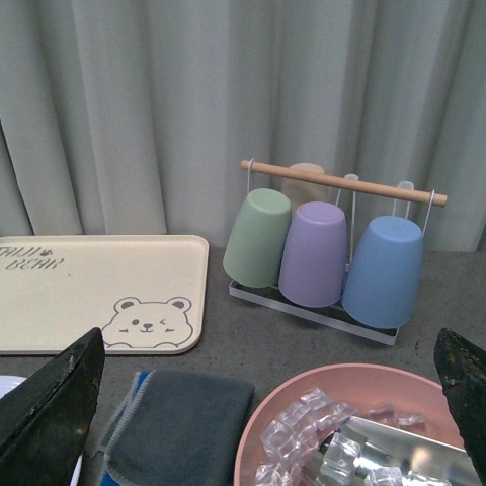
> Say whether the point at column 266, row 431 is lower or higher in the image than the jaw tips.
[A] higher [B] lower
B
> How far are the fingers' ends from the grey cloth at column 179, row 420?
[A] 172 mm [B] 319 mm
B
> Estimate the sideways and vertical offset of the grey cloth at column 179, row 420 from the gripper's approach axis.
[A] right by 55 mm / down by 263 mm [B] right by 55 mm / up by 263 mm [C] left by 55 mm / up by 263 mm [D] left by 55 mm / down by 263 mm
D
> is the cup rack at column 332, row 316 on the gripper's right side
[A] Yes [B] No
A
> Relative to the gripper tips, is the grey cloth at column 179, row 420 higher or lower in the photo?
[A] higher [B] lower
B
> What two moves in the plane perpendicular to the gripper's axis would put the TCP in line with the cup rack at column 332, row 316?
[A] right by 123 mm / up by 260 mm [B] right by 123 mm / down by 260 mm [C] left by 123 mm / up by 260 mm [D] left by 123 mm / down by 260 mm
B
